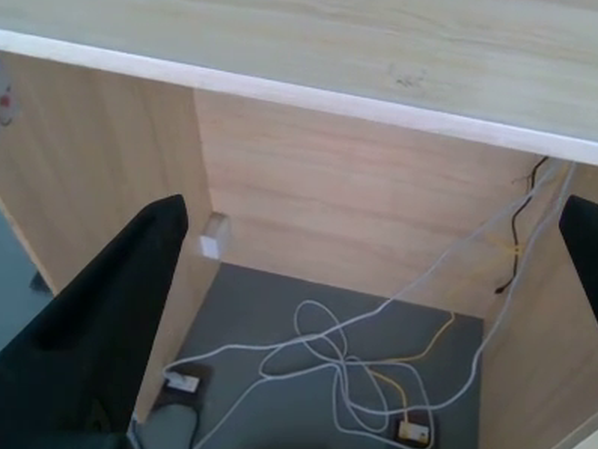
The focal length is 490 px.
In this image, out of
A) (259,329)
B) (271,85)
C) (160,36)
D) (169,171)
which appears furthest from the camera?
(259,329)

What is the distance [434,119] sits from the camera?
344mm

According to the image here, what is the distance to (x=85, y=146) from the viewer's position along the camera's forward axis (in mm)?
722

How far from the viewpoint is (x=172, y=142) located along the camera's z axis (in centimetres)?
94.8

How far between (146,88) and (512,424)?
2.918 ft

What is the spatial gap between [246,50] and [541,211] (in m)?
0.752

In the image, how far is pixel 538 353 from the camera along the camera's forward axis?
852 mm

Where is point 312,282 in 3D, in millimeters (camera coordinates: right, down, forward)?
(49, 159, 1343)

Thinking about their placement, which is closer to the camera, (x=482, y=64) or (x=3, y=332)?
(x=482, y=64)

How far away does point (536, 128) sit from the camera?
0.331 meters

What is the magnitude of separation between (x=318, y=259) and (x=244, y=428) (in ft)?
1.413

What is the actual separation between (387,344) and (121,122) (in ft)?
2.642

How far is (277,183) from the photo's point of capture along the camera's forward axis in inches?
43.04

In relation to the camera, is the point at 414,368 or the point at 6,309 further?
the point at 6,309

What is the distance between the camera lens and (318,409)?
1150 millimetres

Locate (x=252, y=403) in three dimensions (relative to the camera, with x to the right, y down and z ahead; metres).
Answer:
(-0.099, 0.418, 1.166)

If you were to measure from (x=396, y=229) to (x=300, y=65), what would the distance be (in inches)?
30.49

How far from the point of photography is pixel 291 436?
111.6cm

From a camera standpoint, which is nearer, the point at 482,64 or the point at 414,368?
the point at 482,64

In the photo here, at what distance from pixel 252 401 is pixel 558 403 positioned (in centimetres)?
68.1

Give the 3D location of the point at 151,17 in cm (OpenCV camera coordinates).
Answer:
(-11.8, -17.0, 42.2)

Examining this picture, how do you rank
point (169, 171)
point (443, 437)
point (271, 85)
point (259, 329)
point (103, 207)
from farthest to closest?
1. point (259, 329)
2. point (443, 437)
3. point (169, 171)
4. point (103, 207)
5. point (271, 85)

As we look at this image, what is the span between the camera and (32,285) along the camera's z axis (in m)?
1.398
